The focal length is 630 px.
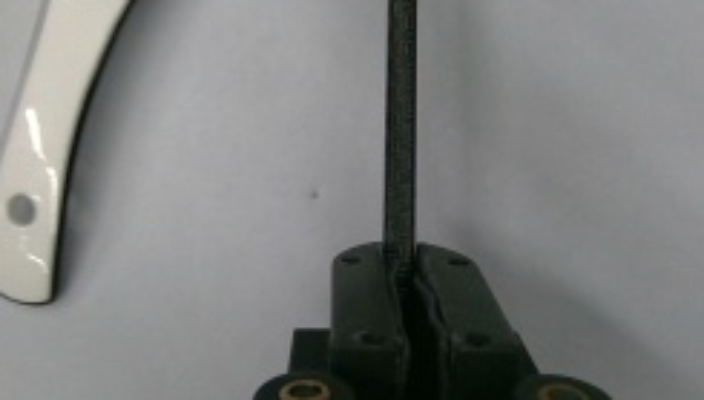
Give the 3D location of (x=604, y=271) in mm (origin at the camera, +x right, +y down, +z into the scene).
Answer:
(49, 14, 122)

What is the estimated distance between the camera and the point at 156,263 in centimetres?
12.6

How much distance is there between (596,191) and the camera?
0.12 m

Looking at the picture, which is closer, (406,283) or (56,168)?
(406,283)

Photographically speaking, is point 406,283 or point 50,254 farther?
point 50,254

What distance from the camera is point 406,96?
0.323ft

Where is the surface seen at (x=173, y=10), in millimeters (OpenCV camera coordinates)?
(-37, -39, 133)

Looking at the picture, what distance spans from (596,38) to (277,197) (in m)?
0.07

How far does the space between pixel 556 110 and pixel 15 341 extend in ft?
0.39

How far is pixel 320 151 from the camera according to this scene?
0.419 feet

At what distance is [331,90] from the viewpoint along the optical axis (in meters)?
0.13

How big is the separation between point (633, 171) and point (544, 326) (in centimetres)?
3.5

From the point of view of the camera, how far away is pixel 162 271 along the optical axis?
4.96 inches

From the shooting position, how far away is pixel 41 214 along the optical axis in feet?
0.40

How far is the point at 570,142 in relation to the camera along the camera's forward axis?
12.6 cm

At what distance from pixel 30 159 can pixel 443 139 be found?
0.08 m

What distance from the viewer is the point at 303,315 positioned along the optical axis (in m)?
0.12

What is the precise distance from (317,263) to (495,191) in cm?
3.8

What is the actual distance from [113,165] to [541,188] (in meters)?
0.09

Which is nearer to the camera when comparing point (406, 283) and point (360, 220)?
point (406, 283)

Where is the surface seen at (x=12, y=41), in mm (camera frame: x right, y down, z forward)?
(-72, -34, 133)
